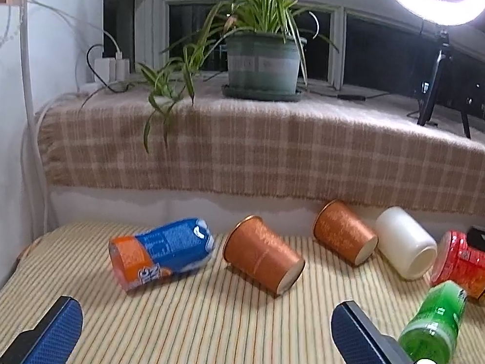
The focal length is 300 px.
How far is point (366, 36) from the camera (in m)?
0.91
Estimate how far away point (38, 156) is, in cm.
45.3
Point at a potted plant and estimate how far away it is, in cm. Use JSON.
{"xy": [258, 26], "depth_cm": 41.9}
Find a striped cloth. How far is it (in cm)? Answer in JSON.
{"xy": [318, 148], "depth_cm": 40.3}
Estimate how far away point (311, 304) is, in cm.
33.4
